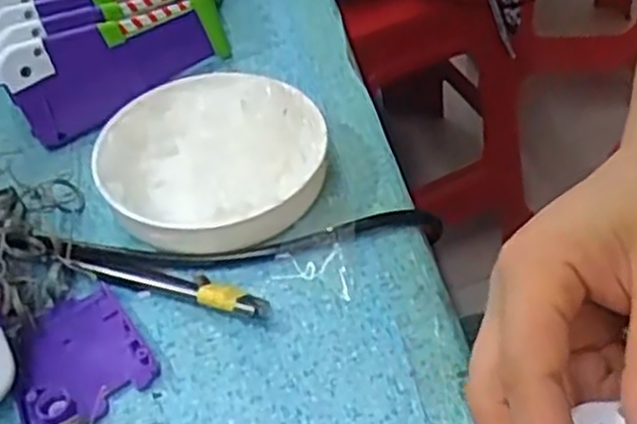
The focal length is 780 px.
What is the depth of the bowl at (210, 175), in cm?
37.1
